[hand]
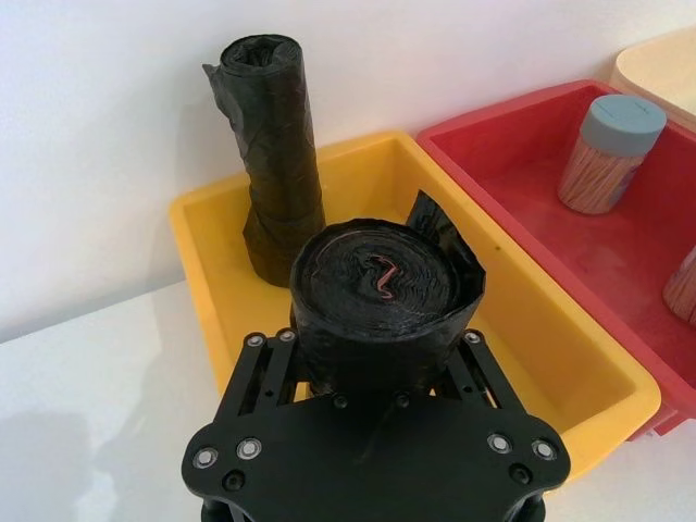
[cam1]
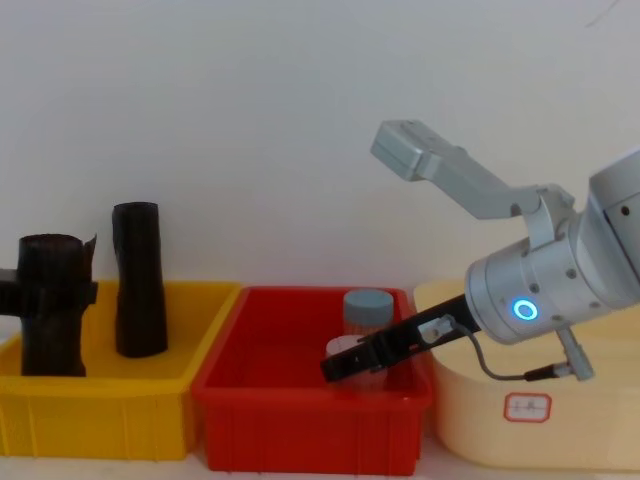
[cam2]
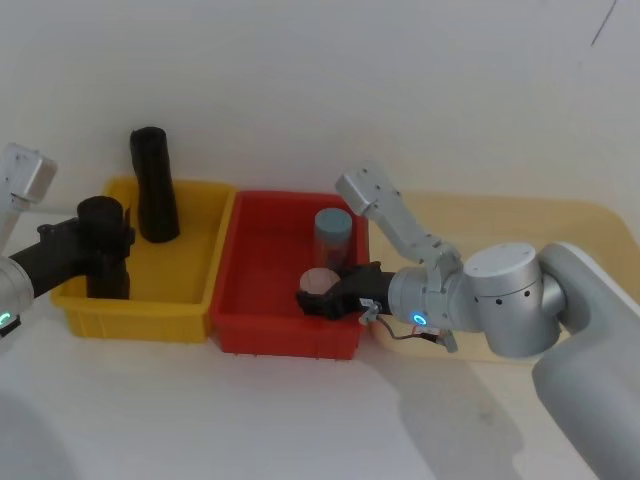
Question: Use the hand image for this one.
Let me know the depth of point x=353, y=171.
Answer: 32.6 centimeters.

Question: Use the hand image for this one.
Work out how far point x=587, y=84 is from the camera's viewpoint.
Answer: 36.3 centimeters.

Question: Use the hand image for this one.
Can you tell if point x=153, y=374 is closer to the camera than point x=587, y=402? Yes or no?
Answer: No.

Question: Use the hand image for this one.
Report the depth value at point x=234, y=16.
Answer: 23.2 centimeters.

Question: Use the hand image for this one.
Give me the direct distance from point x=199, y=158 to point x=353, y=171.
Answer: 11.2 centimeters.

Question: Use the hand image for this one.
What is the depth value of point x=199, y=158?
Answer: 28.4 centimeters.

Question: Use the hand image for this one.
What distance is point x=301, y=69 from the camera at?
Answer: 21.7 centimeters.

